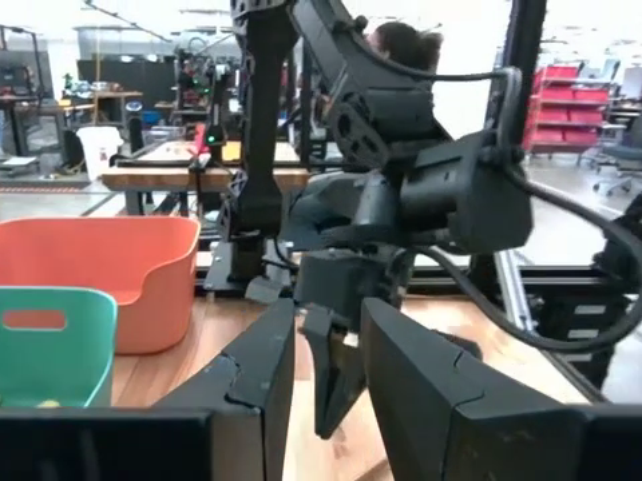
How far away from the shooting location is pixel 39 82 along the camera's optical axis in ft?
15.583

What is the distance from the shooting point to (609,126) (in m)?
5.420

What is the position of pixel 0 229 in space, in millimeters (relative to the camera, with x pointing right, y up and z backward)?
(-426, 15, -543)

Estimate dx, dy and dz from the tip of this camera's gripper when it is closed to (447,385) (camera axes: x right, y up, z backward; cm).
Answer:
(1.6, -0.1, 4.5)

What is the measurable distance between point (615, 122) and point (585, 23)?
1227mm

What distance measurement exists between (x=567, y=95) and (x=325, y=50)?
20.321 feet

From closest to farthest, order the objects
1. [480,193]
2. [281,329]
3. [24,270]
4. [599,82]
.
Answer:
[281,329] → [480,193] → [24,270] → [599,82]

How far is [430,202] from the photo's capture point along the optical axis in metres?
0.293

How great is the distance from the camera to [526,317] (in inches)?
23.71

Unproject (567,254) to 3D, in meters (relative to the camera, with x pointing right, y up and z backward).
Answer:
(1.746, -0.100, -3.181)

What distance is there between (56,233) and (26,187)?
185.67 inches

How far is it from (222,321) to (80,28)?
5441 mm

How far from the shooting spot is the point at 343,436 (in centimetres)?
39.7

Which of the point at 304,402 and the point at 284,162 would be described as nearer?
the point at 304,402

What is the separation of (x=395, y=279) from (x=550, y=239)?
3.567 metres

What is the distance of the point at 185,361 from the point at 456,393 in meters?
0.479

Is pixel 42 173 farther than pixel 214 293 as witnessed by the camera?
Yes

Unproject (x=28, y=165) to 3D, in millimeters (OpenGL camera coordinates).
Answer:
(-3383, 876, -4761)

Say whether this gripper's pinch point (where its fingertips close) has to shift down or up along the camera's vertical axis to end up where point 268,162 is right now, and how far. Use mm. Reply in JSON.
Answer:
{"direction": "up", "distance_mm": 126}

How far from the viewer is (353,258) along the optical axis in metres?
0.295

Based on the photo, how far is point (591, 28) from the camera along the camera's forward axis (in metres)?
5.220

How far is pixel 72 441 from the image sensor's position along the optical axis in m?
0.033

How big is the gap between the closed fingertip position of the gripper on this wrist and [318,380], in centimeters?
23.2

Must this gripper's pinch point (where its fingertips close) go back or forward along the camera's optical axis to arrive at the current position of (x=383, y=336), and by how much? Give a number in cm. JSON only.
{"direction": "back", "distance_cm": 2.3}

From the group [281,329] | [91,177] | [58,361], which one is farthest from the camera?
[91,177]

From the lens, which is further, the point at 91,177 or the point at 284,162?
the point at 91,177

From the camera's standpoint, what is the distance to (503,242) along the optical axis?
0.928ft
